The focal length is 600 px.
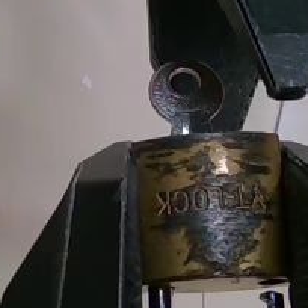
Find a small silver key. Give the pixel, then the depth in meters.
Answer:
(180, 97), 0.100 meters

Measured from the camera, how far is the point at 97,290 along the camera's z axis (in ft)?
0.208

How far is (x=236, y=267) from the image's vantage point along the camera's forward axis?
88mm

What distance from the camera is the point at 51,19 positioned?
271mm

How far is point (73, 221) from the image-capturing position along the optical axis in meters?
0.075

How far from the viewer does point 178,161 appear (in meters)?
0.092

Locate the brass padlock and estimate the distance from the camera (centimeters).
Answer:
[209,215], 9.0 centimeters

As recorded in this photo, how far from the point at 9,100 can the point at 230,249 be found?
0.170m

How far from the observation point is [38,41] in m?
0.260

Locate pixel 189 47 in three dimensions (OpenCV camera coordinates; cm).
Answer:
(0.7, -2.1, 12.0)

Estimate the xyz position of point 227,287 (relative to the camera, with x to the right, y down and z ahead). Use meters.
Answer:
(0.012, 0.021, 0.097)

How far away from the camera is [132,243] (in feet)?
0.250

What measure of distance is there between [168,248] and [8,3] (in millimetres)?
190

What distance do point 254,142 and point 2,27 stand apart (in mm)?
179

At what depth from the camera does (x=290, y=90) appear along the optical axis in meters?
0.095
